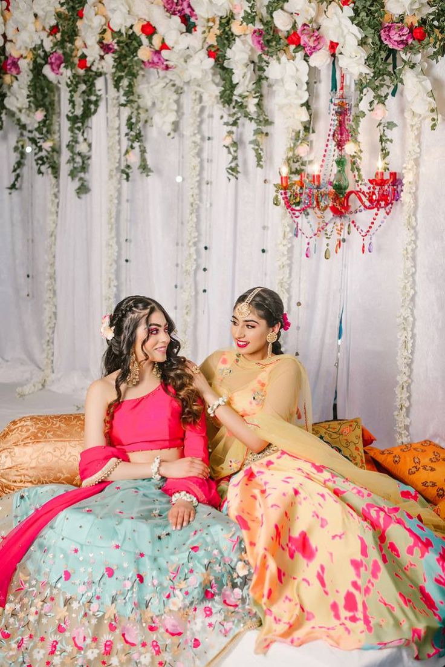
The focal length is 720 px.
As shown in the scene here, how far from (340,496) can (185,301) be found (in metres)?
3.11

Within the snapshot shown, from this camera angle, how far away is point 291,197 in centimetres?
474

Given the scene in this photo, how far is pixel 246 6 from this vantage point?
15.5 feet

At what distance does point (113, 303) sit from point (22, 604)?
377 centimetres

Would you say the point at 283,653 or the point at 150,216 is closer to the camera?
the point at 283,653

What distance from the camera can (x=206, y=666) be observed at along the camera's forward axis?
2260 mm

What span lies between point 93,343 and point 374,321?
2.55m

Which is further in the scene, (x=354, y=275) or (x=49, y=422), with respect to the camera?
(x=354, y=275)

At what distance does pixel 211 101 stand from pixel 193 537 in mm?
3625

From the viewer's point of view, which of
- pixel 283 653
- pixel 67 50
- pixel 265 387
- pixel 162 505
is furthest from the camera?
pixel 67 50

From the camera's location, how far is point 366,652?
2266 millimetres

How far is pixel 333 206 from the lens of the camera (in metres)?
4.63

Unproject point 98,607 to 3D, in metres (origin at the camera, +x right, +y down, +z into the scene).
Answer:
(-0.40, 0.89, 2.35)

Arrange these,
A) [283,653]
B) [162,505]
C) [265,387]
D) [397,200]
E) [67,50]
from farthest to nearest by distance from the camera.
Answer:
1. [67,50]
2. [397,200]
3. [265,387]
4. [162,505]
5. [283,653]

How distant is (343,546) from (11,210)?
5.25 metres

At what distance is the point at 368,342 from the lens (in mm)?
4707

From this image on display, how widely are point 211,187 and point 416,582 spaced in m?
3.65

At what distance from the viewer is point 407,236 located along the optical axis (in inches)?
173

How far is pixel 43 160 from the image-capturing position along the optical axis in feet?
20.7

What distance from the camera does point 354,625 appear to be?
2322 millimetres

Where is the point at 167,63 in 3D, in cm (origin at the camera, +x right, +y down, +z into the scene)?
(-40, -197, 527)

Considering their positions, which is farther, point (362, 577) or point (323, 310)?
point (323, 310)

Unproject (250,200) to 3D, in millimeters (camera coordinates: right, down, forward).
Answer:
(201, -973, 5277)
